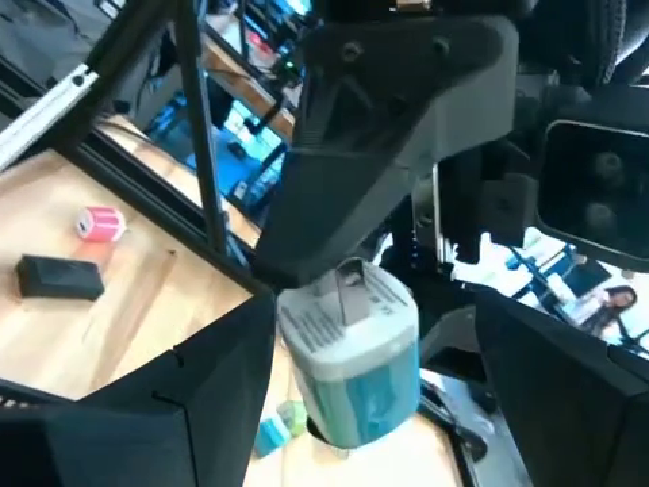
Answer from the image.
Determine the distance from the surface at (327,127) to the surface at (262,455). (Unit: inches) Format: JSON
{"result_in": 15.3}
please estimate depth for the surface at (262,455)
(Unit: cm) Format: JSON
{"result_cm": 42.1}
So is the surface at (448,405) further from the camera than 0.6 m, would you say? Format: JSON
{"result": true}
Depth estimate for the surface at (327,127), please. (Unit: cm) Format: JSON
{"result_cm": 11.2}
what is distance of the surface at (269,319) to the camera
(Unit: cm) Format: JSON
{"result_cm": 9.8}
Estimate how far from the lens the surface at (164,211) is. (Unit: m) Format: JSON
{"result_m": 0.561}
